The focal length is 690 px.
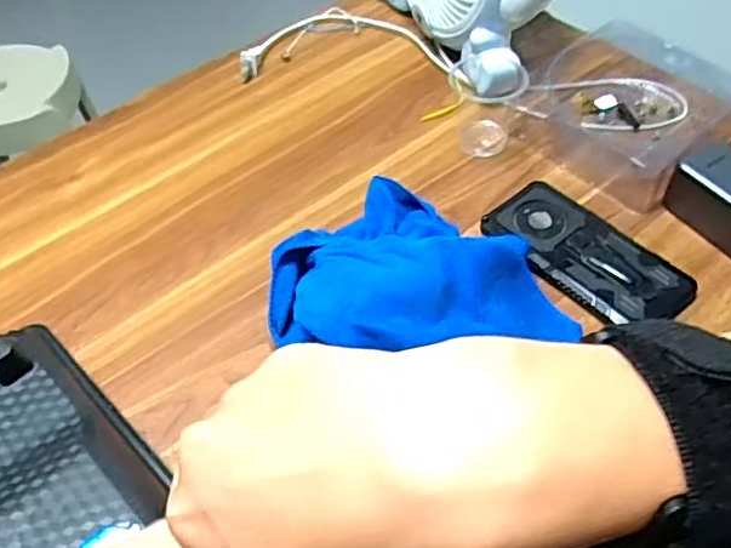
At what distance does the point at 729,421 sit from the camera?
171mm

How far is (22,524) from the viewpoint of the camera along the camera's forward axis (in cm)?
39.8

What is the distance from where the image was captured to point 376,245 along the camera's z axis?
51.4 centimetres

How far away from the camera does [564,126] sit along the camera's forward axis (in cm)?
69.0

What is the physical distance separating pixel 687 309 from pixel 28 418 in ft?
1.644

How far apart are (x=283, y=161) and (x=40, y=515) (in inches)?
14.80

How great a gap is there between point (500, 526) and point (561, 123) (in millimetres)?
597

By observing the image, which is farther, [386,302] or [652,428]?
[386,302]

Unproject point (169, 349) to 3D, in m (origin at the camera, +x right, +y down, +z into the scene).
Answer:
(-0.152, 0.058, 0.533)

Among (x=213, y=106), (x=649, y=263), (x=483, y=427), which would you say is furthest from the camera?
(x=213, y=106)

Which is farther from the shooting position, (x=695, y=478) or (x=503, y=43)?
(x=503, y=43)

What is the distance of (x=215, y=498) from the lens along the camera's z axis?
0.197m

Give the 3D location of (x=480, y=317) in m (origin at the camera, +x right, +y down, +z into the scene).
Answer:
(0.084, 0.031, 0.503)

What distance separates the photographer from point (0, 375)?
473 mm

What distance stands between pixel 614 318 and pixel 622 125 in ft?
0.826

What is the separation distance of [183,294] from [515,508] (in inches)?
17.91

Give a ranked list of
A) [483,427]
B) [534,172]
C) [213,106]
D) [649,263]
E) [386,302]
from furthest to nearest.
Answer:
1. [213,106]
2. [534,172]
3. [649,263]
4. [386,302]
5. [483,427]

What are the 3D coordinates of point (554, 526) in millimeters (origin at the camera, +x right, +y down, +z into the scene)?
(44, 59, 160)

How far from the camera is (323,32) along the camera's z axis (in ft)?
2.685

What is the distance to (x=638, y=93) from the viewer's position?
704mm

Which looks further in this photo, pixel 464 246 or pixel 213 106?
pixel 213 106

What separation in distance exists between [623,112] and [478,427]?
0.606 meters

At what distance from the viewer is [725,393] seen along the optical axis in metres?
0.171
